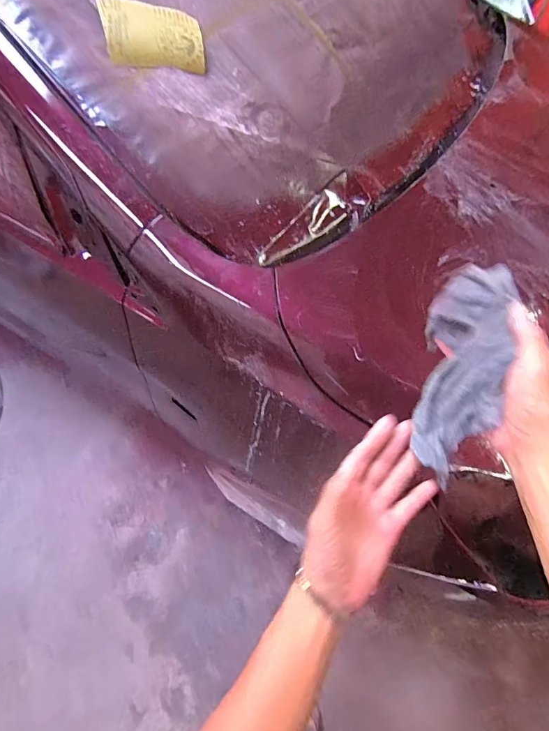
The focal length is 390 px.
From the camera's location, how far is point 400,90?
0.79 meters

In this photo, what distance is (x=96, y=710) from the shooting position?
1.09 m

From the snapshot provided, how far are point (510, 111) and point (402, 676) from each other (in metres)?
1.49

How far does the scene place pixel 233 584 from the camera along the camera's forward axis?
1284 millimetres

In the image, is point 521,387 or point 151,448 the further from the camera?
point 151,448

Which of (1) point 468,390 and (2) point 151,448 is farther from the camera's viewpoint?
(2) point 151,448

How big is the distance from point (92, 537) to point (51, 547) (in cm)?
12.6

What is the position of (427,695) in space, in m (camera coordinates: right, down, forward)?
(0.433, 0.928, 1.139)

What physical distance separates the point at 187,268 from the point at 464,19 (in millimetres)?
1059

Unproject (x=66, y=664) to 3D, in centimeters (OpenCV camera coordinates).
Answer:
(-57.7, 82.9, 114.4)

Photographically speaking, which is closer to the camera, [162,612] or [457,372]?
[457,372]

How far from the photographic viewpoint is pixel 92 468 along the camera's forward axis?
1.44m

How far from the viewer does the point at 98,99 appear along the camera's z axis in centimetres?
53.4

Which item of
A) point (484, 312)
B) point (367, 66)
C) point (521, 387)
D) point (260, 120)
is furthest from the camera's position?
point (367, 66)

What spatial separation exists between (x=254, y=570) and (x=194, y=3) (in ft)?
4.66

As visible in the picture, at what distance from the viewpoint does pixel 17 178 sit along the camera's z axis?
61.0 centimetres

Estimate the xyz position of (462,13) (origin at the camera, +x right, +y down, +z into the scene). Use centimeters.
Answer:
(48.9, -91.7, 97.9)

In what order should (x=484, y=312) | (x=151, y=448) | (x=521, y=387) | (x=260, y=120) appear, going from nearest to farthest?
(x=521, y=387), (x=484, y=312), (x=260, y=120), (x=151, y=448)

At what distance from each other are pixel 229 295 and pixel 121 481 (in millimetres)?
1091

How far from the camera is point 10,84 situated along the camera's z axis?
1.716ft

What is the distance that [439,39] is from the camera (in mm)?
879

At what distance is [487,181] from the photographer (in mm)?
718

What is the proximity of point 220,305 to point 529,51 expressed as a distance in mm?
1170
